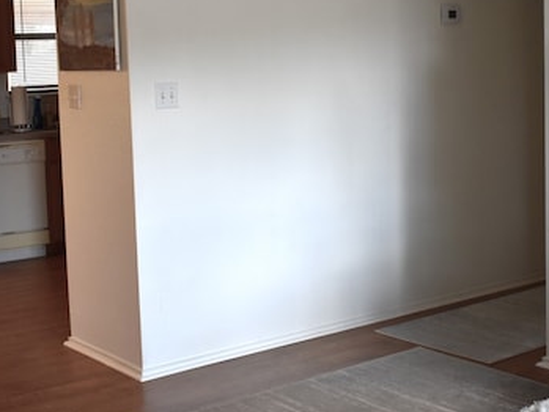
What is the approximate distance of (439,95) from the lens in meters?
5.25

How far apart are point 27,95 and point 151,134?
3.37m

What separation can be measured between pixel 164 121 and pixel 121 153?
0.23m

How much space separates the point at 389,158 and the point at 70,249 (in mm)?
1650

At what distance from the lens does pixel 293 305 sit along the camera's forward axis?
15.8 feet

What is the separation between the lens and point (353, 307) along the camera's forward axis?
5.04 meters

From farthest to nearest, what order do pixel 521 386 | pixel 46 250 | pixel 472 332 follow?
pixel 46 250 > pixel 472 332 > pixel 521 386

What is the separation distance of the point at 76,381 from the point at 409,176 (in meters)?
1.97

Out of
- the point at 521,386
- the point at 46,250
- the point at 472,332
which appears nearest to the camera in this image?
the point at 521,386

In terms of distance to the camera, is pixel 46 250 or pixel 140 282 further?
pixel 46 250

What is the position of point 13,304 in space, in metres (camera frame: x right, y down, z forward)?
(-1.50, 0.57, 5.83)

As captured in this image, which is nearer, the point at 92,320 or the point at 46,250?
the point at 92,320

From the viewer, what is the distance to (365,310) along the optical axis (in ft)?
16.7

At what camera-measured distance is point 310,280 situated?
4.87 m

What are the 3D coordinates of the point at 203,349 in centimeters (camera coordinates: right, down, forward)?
(-32, 65, 455)

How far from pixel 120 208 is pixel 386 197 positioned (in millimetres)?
1433

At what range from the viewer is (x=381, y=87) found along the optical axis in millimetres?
5015

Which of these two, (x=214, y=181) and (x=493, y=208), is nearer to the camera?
(x=214, y=181)

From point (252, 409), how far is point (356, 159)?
1.55 meters

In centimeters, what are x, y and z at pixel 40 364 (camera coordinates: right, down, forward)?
(-108, 72, 465)

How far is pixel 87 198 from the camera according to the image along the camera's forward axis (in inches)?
182

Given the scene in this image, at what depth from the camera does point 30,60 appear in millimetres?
7672

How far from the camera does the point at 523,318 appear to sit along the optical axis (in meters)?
5.04
